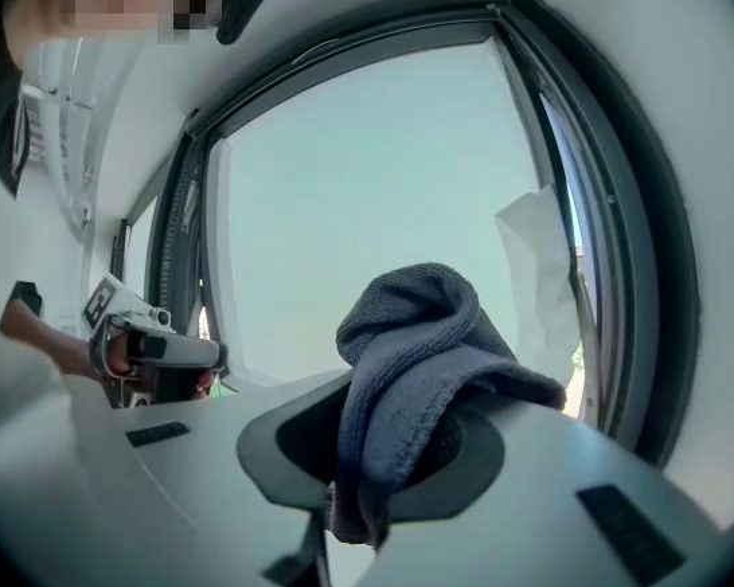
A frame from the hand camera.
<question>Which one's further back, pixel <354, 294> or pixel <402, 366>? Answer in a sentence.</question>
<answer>Of pixel <354, 294> and pixel <402, 366>, the more distant from the viewpoint is pixel <354, 294>.</answer>
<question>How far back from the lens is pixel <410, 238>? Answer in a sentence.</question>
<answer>Pixel <410, 238> sits 32.0 cm from the camera.</answer>
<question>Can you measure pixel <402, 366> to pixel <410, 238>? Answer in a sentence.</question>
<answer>The Euclidean distance from pixel <402, 366> to pixel <410, 238> measures 27.8 cm.</answer>
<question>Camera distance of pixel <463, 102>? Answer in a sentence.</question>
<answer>The scene depth at pixel <463, 102> is 24.2 cm.</answer>
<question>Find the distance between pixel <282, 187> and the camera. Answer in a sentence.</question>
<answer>The estimated depth of pixel <282, 187> from the camera is 39.3 cm.</answer>
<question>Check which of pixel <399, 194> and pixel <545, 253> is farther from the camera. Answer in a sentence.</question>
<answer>In terms of distance to the camera, between pixel <399, 194> and pixel <545, 253> the larger belongs to pixel <399, 194>.</answer>
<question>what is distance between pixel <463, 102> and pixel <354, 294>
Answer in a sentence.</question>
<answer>Pixel <354, 294> lies at a distance from pixel <463, 102> of about 40.2 cm.</answer>
